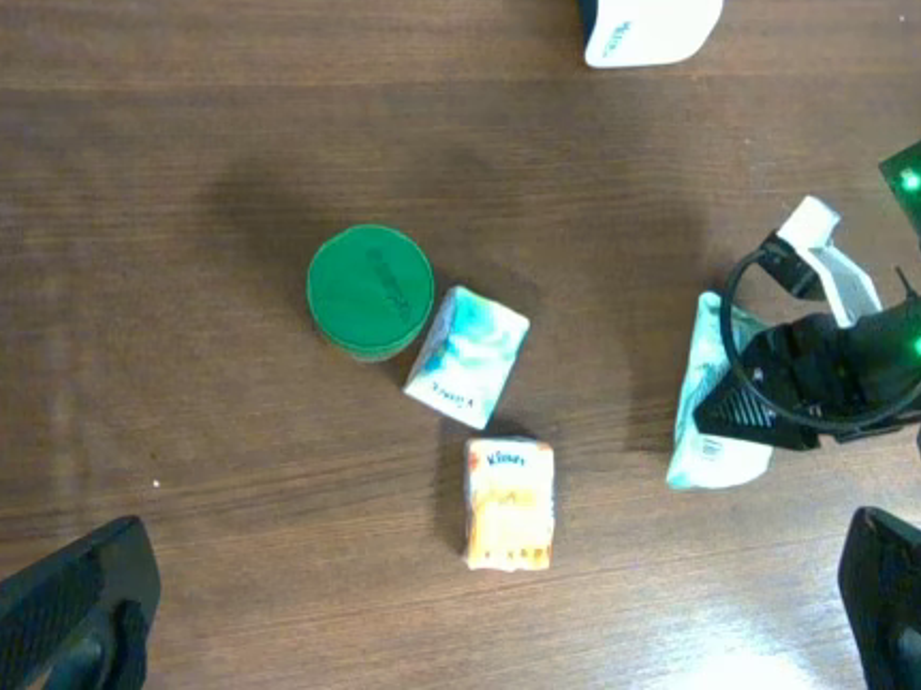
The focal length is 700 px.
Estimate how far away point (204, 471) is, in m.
0.408
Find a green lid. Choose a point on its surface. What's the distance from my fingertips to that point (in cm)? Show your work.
Where the fingertips would meet: pixel (496, 552), depth ≈ 9.5 cm
Green lid: pixel (370, 283), depth ≈ 36.3 cm
Forward = object depth - fingertip depth = 36.3 - 9.5 = 26.8 cm
Right of the fingertips ≈ -6.8 cm
Down from the fingertips ≈ -4.6 cm
Distance = sqrt(forward^2 + right^2 + down^2) = sqrt(26.8^2 + (-6.8)^2 + (-4.6)^2) = 28.0 cm
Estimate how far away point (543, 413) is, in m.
0.455
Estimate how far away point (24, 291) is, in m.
0.403
